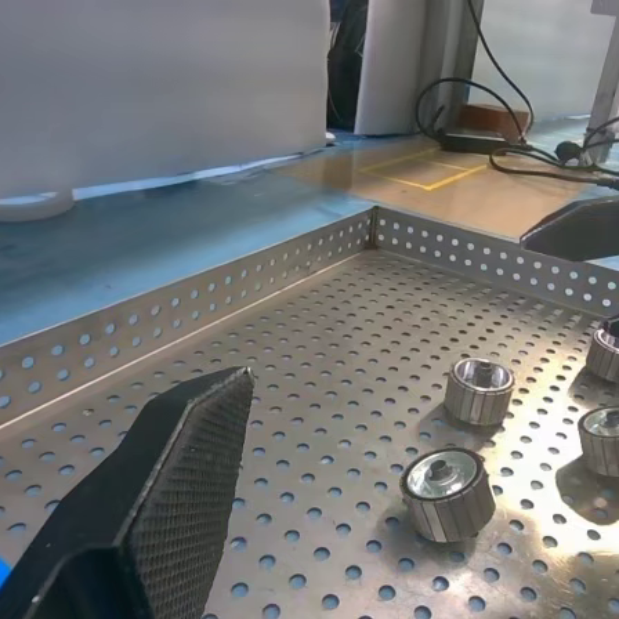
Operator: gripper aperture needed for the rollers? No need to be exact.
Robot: ~3 cm
